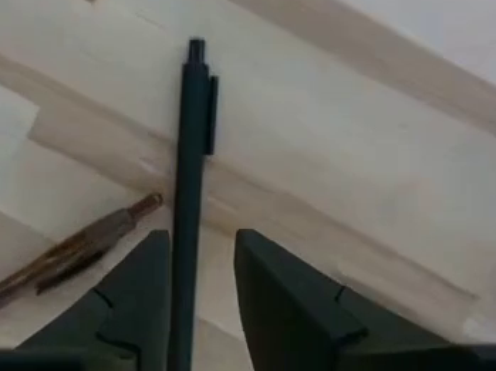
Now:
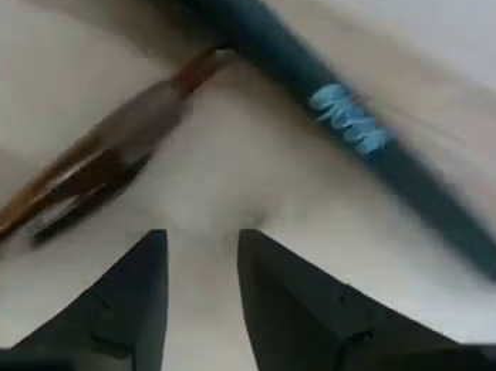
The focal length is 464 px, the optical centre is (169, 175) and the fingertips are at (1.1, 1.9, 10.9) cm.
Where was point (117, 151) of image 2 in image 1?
[94, 242]
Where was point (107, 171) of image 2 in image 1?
[87, 252]
